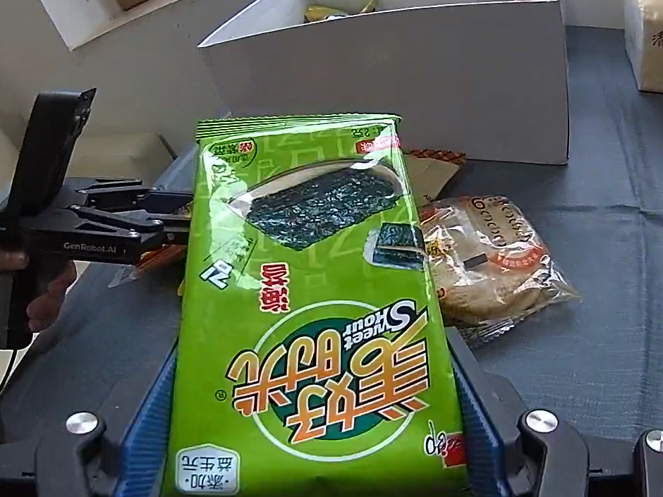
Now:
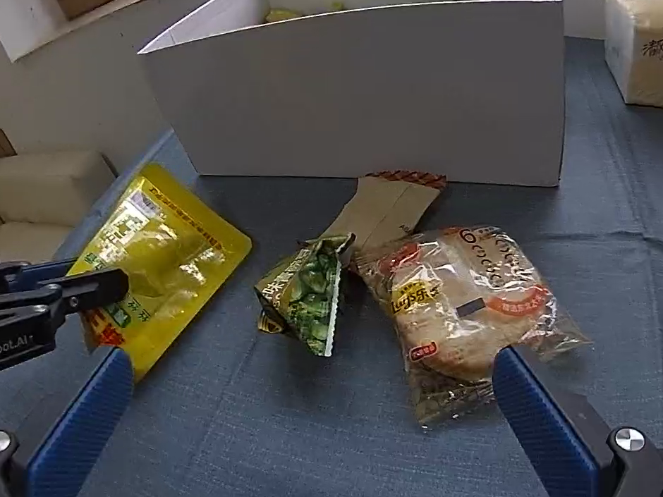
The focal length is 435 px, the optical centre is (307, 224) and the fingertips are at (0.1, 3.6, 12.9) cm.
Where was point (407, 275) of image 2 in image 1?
[425, 234]
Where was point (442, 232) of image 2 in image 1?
[457, 199]
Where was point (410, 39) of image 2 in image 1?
[431, 36]
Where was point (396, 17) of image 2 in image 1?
[419, 17]
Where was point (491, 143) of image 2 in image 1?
[505, 125]
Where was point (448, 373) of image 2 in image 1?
[452, 314]
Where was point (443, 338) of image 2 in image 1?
[451, 285]
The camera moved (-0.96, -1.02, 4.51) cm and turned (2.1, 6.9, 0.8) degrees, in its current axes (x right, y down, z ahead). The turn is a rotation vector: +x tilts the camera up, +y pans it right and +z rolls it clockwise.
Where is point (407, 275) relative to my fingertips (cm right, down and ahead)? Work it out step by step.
Same point in image 1: (425, 234)
Lens distortion: small
Corrected for the turn = (425, 234) rotated by (-2.1, -6.9, -0.8) degrees = (371, 248)
Disparity in x = 371 - 407 = -36 px
Pixels from centre = 371 - 307 = 64 px
Depth = (focal length * move right - pixels from centre * move ahead) / disparity = (435 * (-0.96) - 64 * 4.51) / (-36) = (-417.6 - 288.64) / (-36) = -706.24 / (-36) = 19.6 cm
Right of the camera = (x - centre x) * depth / focal length = (407 - 307) * 19.6 / 435 = 4.5 cm
Down from the camera = (y - centre y) * depth / focal length = (275 - 224) * 19.6 / 435 = 2.3 cm
Offset = (right, down, depth) - fingertips = (4.5, 2.3, 19.6) - (0.1, 3.6, 12.9) = (4.4, -1.3, 6.7) cm
Between the fingers? no
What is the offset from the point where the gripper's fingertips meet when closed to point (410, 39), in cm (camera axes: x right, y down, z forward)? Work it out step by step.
Same point in image 1: (431, 36)
Lens distortion: too large to triangulate
Depth ~ 21.0 cm
Right of the camera ~ 5.4 cm
Down from the camera ~ -9.8 cm
Offset = (right, down, depth) - fingertips = (5.4, -9.8, 21.0) - (0.1, 3.6, 12.9) = (5.3, -13.4, 8.1) cm
Between the fingers? no
